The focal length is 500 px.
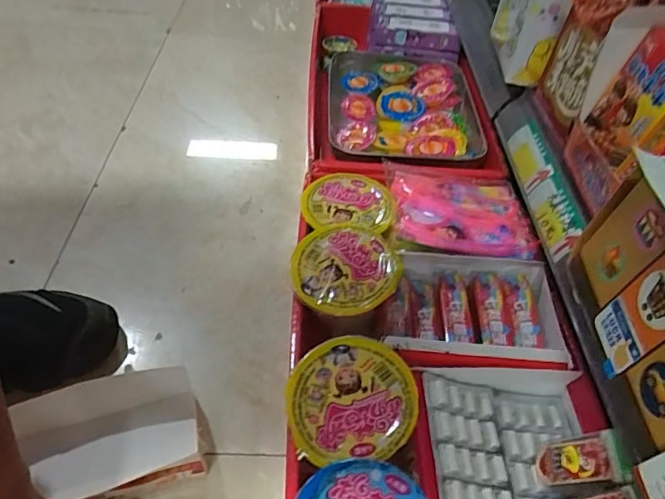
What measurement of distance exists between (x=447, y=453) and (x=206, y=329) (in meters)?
0.284

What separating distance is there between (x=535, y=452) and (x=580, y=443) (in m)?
0.036

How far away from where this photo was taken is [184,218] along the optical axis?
63.3cm

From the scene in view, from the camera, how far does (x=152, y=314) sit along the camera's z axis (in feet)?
1.755

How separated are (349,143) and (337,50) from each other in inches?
9.53

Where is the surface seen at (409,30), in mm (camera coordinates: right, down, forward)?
(116, -332, 756)

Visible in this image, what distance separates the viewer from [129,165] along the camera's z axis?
2.282 ft

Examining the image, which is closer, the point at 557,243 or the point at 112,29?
the point at 557,243

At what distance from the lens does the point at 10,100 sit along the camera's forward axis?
31.24 inches

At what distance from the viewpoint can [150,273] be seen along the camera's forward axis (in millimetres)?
571

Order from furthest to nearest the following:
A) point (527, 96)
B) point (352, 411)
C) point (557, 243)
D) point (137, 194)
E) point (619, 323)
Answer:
point (137, 194) > point (527, 96) > point (557, 243) > point (352, 411) > point (619, 323)

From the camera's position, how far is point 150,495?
411 millimetres

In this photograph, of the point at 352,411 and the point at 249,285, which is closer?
the point at 352,411

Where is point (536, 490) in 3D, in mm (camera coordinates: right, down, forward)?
(145, 171, 355)

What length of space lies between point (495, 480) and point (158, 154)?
603mm

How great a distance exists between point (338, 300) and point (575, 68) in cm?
29.7

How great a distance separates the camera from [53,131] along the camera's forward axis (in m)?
0.753

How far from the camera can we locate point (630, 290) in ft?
0.929

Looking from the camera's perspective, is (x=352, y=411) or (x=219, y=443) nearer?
(x=352, y=411)

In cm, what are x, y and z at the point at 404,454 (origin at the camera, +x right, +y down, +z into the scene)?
(5.1, 14.5, 35.3)

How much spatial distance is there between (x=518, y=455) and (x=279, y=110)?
26.43 inches

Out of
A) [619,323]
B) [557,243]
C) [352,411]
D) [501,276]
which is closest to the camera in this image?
[619,323]

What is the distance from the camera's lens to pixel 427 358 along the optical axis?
15.19 inches
